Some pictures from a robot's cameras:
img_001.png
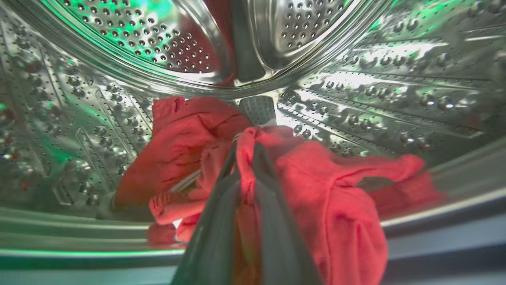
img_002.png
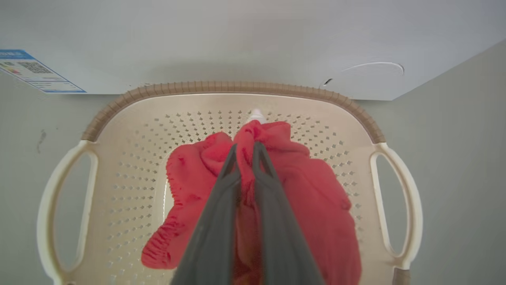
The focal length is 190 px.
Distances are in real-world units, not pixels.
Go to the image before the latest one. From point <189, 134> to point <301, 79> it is 258 mm.
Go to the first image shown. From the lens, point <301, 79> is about 389 mm away.
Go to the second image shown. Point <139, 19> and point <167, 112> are 96 mm apart.
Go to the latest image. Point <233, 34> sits 193 mm from the camera.
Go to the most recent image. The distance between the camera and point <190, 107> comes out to 230 mm.
